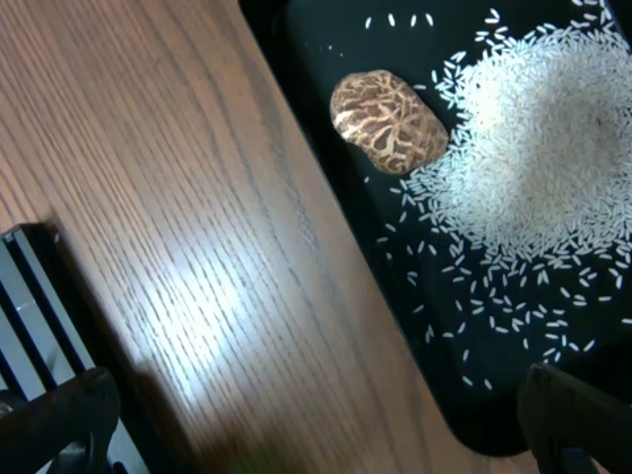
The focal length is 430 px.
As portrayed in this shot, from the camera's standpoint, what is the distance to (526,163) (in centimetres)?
23.0

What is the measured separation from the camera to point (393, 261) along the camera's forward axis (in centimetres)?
23.9

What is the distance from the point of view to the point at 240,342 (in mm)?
252

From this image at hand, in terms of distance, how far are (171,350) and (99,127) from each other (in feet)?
0.460

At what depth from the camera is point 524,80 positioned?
0.750 ft

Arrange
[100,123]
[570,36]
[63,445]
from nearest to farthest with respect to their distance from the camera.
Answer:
[63,445]
[570,36]
[100,123]

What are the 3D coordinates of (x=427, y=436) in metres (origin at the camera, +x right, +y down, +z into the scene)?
(0.064, 0.115, 0.245)

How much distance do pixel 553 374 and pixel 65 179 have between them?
27.0 cm

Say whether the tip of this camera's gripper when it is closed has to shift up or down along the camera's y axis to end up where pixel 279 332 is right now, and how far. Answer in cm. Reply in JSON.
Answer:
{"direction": "down", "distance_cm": 2.2}

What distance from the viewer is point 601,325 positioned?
23.2 cm

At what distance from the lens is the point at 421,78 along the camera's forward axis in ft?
0.767

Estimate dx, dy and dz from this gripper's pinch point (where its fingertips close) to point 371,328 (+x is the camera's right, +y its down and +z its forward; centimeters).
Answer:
(3.2, 1.9, 15.1)

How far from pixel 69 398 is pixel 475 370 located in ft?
0.705

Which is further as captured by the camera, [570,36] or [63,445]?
[570,36]

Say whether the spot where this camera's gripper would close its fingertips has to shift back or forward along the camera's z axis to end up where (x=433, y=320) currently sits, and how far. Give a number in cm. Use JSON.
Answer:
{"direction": "forward", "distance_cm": 14.4}

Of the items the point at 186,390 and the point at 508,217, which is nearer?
the point at 508,217

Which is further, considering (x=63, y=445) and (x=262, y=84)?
(x=262, y=84)

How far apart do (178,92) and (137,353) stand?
6.18 inches

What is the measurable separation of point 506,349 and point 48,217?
27.9 cm

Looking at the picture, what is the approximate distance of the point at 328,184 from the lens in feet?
0.723

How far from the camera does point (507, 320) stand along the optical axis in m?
0.236

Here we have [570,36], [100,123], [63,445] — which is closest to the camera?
[63,445]

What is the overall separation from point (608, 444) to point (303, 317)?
0.190m

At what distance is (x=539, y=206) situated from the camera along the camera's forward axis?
0.231 m

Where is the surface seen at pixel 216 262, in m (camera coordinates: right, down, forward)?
(-0.058, 0.015, 0.252)

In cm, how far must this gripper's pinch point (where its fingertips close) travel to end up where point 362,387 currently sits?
16.4

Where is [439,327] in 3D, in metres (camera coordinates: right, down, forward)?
(0.069, 0.051, 0.239)
